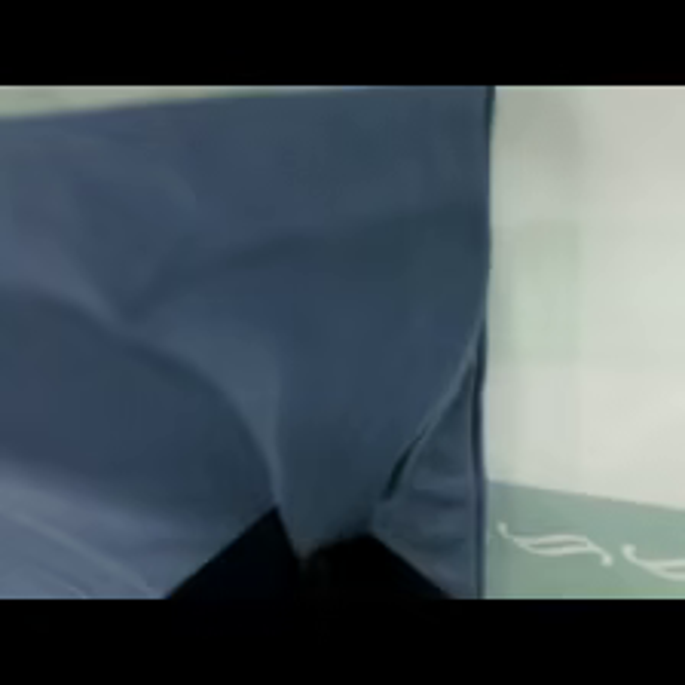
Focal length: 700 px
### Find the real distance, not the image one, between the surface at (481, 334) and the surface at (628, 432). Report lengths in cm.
I'd say 4.9 cm.

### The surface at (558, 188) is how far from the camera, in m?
Close to 0.178 m.

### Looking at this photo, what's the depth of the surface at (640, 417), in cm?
It's roughly 19.4 cm from the lens.

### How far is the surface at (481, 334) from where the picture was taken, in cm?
Depth: 20.8 cm.

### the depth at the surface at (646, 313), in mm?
I'd say 181 mm.

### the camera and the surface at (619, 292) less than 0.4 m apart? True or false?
true

